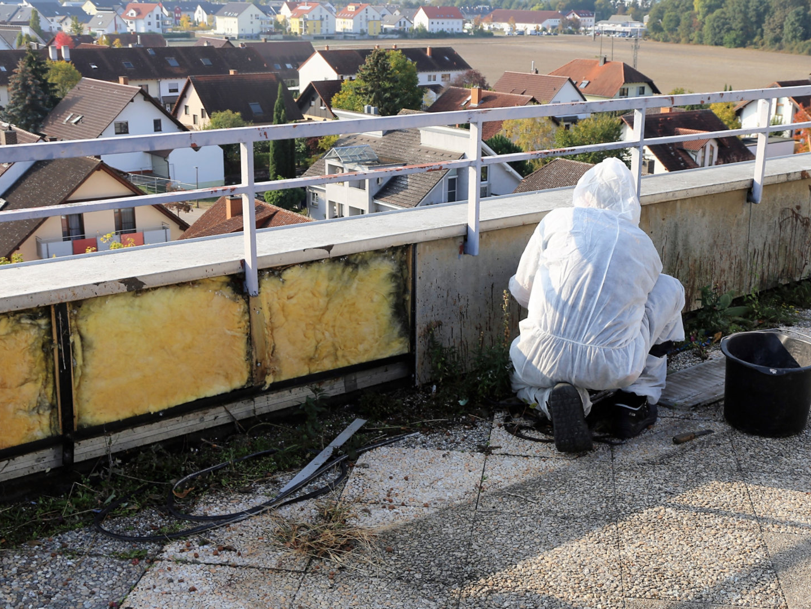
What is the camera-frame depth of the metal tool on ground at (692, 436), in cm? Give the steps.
Edge pixels: (672, 442), (712, 429)
Actual span across the view ≈ 22.3 cm
Span in pixels = √((712 − 672)² + (442 − 429)²) = 42 px
Focal length ≈ 860 px
Distance from the camera = focal length × actual span / span in pixels = 860 × 22.3 / 42 = 456.6 cm
